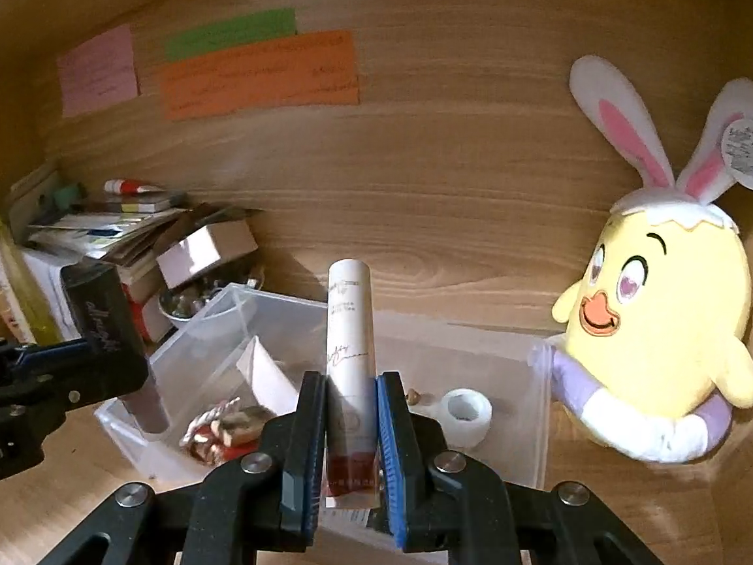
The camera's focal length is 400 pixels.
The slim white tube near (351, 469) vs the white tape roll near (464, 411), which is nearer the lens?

That would be the slim white tube.

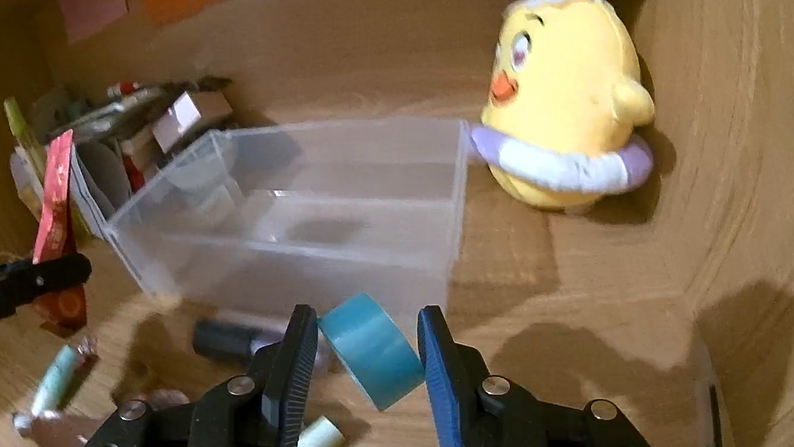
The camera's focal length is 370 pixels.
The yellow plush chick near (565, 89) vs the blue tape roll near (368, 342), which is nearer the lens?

That would be the blue tape roll.

